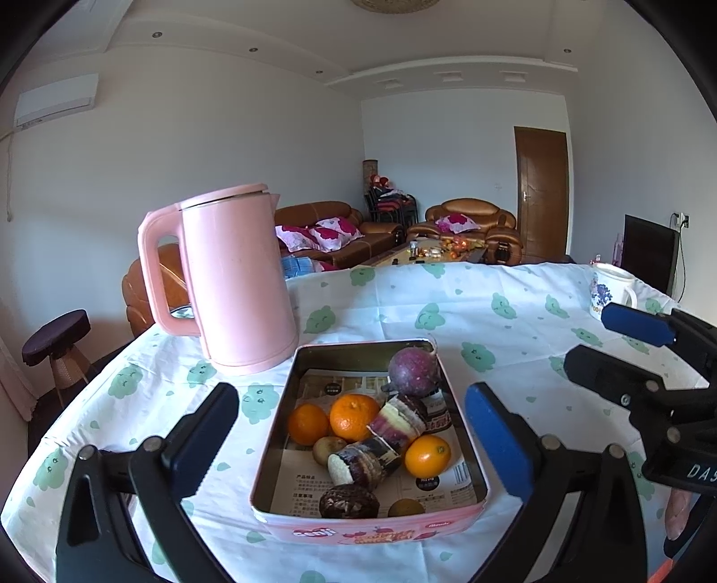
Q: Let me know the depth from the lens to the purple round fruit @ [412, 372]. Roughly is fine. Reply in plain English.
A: Somewhere near 10 inches.
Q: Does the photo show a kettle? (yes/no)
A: yes
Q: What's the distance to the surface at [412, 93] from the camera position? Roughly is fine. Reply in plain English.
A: Roughly 138 inches from the viewpoint.
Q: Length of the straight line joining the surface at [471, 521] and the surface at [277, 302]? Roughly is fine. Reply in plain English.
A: Somewhere around 12 inches.
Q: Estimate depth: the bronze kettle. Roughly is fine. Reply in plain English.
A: I can't spot any bronze kettle.
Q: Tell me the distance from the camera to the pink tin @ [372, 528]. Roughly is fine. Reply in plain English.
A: The depth is 5 inches.
